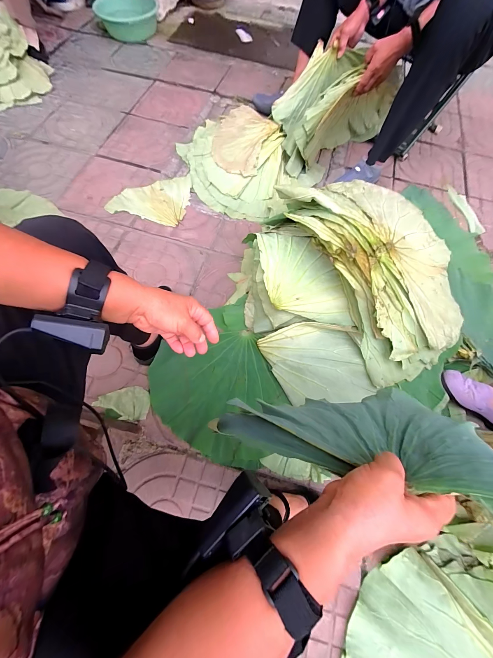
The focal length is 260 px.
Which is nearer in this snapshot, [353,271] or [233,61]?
[353,271]

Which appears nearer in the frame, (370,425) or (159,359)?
(370,425)

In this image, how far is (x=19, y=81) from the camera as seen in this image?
1.125 m

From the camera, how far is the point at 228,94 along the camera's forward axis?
1.249 metres

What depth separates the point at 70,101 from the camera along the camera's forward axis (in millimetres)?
1179

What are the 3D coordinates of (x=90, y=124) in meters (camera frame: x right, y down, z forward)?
(-0.660, -0.862, 1.092)

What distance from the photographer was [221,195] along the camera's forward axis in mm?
987

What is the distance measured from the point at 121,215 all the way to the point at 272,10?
70.35 inches

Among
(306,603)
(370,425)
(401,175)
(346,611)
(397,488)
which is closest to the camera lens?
(306,603)

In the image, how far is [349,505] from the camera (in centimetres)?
20.9

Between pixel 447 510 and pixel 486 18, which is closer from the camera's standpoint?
pixel 447 510

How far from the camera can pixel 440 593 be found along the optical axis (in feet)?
1.686

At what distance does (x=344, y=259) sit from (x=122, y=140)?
3.658 feet

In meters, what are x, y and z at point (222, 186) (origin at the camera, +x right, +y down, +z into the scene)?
(-0.092, -0.545, 0.989)

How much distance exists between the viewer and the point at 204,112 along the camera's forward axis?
3.918 feet

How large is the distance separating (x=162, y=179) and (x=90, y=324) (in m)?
0.936

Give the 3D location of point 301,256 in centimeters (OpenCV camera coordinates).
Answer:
(14.3, -18.8, 66.8)

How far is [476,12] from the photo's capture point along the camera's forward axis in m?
0.593

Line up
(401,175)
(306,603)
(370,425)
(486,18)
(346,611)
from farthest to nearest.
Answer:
(401,175) > (486,18) > (346,611) > (370,425) > (306,603)

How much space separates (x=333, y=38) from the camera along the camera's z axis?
905 millimetres

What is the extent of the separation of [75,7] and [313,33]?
1443 millimetres

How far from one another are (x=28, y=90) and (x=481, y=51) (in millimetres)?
1714

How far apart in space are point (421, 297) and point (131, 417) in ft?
2.541
